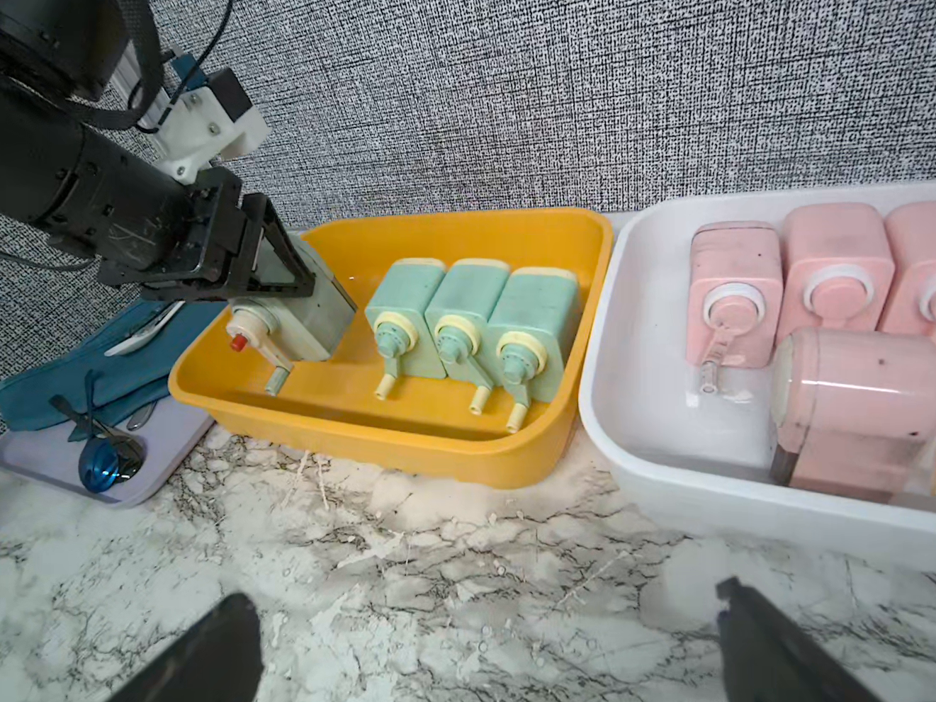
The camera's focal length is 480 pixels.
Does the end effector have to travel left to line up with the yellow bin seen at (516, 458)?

No

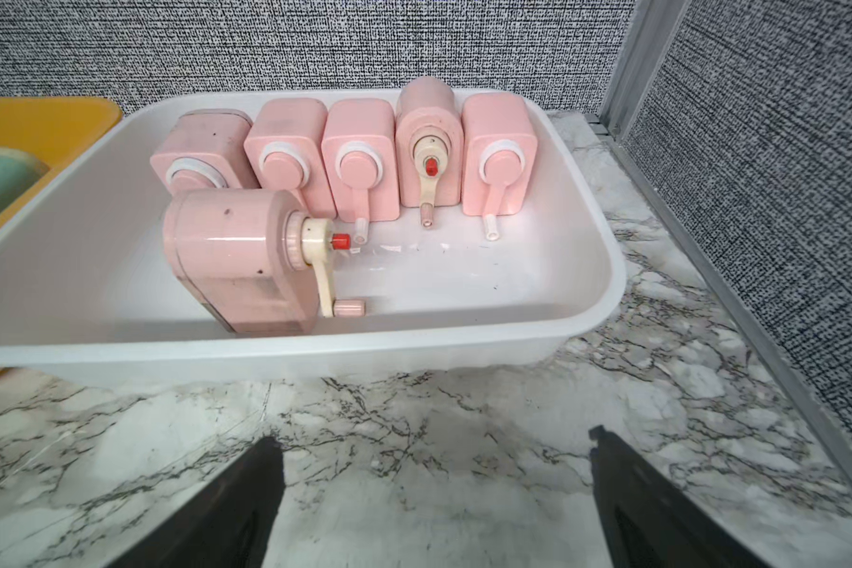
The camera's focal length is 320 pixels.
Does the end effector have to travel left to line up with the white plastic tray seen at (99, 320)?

Yes

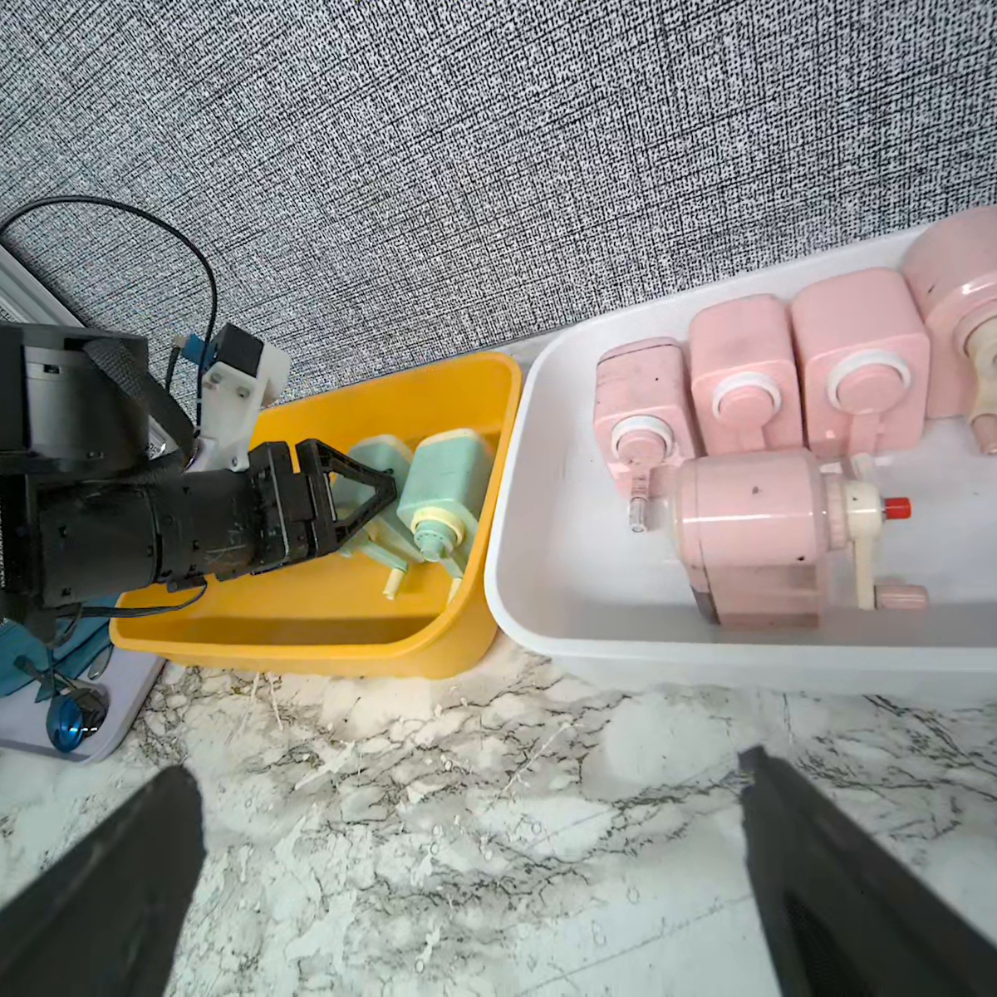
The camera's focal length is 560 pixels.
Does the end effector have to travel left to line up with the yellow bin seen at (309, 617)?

Yes

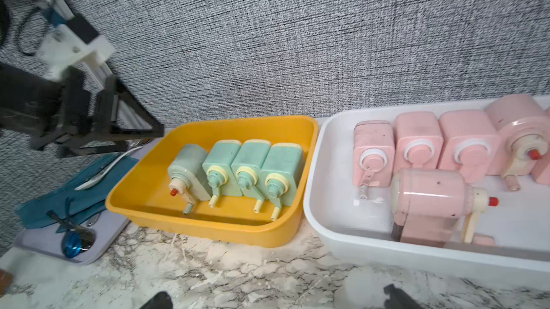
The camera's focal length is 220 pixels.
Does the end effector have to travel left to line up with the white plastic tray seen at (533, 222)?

No

